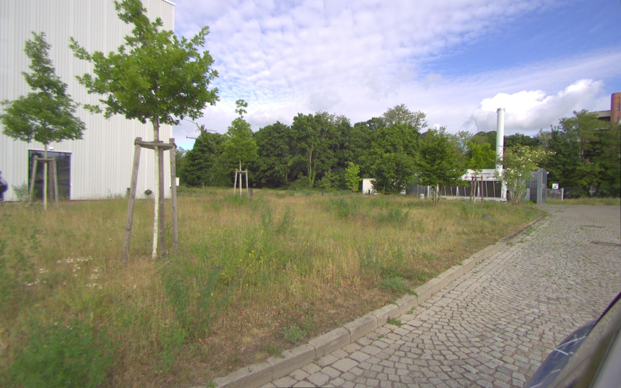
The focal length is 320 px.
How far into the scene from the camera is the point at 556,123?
55181mm

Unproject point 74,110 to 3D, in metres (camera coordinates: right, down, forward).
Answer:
(-9.00, -2.99, 12.46)

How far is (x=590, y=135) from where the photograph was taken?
169 feet

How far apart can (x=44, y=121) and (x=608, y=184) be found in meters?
67.1

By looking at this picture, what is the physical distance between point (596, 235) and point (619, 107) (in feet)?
314

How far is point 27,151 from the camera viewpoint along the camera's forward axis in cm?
2092

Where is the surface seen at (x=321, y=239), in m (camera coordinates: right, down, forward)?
(0.35, 1.12, 7.59)

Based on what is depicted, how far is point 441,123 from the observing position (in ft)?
56.3

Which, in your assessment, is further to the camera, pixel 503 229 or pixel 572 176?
pixel 572 176

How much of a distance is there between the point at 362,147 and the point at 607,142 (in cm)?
4072

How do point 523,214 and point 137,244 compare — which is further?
point 523,214

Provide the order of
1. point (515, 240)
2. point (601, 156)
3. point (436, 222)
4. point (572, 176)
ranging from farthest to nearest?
1. point (572, 176)
2. point (601, 156)
3. point (436, 222)
4. point (515, 240)

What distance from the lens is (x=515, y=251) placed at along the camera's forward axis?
777 cm

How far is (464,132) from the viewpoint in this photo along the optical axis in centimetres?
6540

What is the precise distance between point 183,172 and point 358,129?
3440 centimetres

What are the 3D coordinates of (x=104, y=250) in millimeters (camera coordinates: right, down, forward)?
(-3503, 1004, 5565)

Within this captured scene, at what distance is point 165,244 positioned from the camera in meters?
6.30

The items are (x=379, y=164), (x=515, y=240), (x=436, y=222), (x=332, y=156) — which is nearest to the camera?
(x=515, y=240)

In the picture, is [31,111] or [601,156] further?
[601,156]

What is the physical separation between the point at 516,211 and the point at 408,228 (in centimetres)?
774

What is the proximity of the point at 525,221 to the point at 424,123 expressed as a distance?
63.8 metres

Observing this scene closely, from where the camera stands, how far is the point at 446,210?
49.2ft

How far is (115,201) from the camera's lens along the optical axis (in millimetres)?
12169
